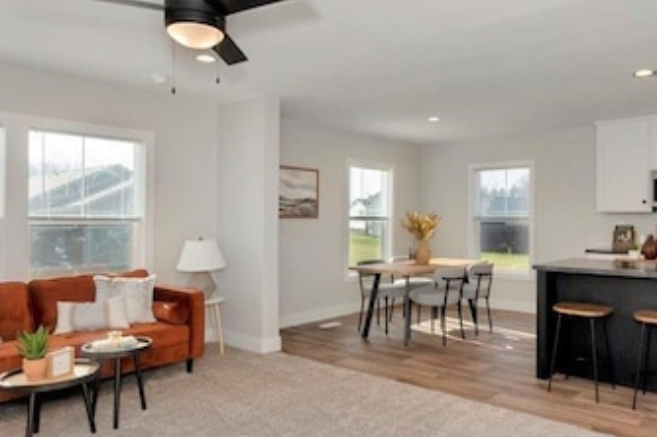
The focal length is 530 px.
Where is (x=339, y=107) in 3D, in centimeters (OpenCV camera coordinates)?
(17, -122, 584)

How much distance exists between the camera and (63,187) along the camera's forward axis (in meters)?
5.04

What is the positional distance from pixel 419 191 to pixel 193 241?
13.4 feet

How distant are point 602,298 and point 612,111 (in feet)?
8.33

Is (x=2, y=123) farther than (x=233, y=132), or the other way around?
(x=233, y=132)

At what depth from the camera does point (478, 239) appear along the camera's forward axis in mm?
7768

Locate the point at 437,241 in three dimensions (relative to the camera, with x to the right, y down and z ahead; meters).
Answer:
(1.78, 0.36, 8.21)

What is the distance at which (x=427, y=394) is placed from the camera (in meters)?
3.88

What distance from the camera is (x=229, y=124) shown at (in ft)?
19.1

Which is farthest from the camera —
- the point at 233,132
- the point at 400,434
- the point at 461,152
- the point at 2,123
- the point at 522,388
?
the point at 461,152

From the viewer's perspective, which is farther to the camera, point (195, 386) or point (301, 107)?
point (301, 107)

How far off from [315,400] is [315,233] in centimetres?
332

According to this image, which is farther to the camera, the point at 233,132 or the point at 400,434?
the point at 233,132

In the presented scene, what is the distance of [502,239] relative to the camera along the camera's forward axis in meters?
7.52

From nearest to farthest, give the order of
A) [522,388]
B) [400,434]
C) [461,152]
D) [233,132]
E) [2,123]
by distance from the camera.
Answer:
1. [400,434]
2. [522,388]
3. [2,123]
4. [233,132]
5. [461,152]

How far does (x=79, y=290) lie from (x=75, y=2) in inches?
95.7

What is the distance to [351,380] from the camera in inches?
169

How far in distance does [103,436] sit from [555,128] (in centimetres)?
598

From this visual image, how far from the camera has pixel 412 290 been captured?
577 cm

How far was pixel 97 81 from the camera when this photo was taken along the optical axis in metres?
5.11

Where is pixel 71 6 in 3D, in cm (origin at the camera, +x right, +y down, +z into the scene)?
(-146, -124, 338)

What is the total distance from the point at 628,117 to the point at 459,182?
2.76 m

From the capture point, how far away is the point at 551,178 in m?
6.86
